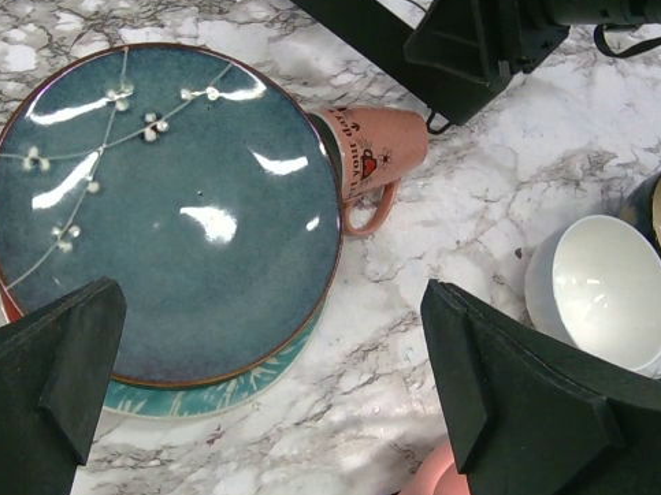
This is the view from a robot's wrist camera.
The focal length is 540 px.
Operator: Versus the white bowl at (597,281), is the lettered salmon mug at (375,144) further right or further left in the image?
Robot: left
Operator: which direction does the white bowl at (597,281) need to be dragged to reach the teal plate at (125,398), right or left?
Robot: left
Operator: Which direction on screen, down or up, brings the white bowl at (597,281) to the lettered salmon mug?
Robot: up
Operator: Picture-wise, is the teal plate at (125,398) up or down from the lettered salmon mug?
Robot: down
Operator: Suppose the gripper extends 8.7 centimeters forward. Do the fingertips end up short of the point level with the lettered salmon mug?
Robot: yes
